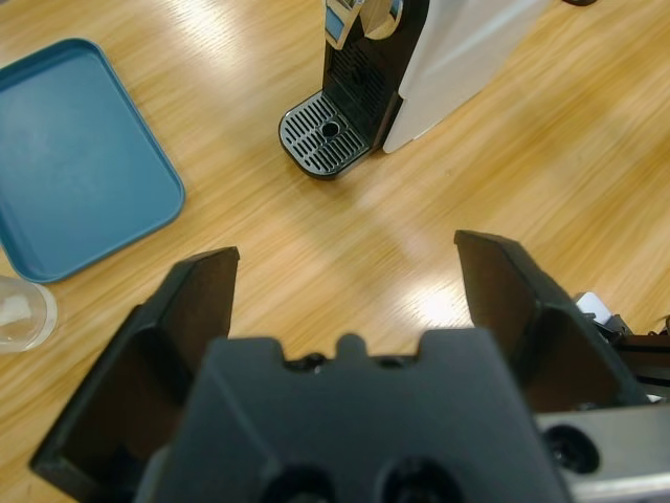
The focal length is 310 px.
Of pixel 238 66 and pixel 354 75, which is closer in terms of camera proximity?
pixel 354 75

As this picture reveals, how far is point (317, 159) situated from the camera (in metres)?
0.33

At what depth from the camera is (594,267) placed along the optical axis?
1.239 feet

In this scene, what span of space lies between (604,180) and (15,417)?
69.9 centimetres

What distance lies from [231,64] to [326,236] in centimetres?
22.6

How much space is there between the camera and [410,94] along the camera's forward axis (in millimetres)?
257

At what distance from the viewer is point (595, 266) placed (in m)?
0.38

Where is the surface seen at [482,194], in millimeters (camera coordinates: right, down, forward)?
(168, -93, 372)

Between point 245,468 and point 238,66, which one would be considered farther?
point 238,66

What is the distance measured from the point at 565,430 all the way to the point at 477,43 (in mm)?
307

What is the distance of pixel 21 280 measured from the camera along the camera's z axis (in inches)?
10.47

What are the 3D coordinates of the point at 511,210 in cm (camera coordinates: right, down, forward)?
(20.4, -7.4, 37.4)

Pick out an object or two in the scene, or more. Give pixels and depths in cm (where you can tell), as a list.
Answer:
- clear glass (18, 313)
- drip tray (326, 134): 33.3 cm

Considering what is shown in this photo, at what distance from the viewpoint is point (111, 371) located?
0.06 m

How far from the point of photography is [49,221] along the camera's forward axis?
298 millimetres

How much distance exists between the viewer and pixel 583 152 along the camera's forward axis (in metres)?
0.40

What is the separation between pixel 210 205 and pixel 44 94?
213 mm

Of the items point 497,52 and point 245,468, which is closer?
point 245,468
